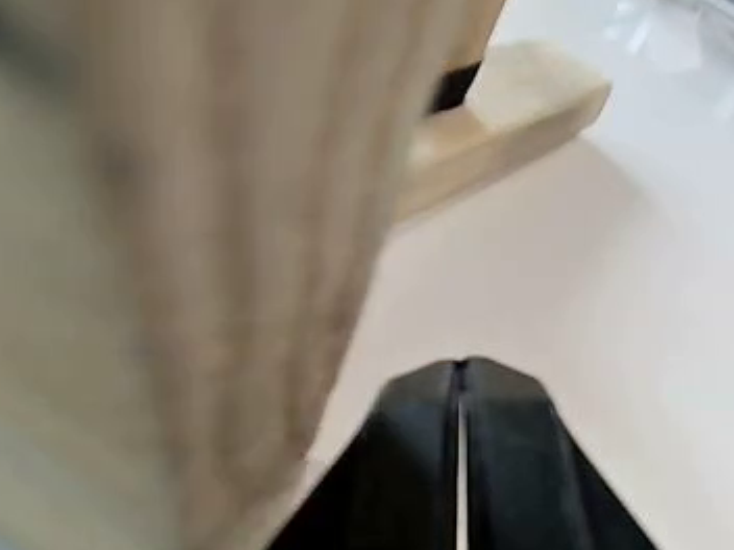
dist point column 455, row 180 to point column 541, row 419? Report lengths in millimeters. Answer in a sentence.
Going straight from point column 455, row 180 to point column 541, row 419 covers 145 millimeters.

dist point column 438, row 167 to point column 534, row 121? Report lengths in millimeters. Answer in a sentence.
Going straight from point column 438, row 167 to point column 534, row 121 covers 60 millimeters.

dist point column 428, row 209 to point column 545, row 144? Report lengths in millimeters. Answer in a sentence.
Going straight from point column 428, row 209 to point column 545, row 144 covers 77 millimeters.

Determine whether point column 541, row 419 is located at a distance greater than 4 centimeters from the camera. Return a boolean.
true

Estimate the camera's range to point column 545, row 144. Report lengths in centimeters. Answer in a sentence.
From the viewpoint of this photo, point column 545, row 144 is 25.2 centimeters away.

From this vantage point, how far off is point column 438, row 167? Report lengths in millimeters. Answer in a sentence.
Relative to the camera, point column 438, row 167 sits at a depth of 196 millimeters.

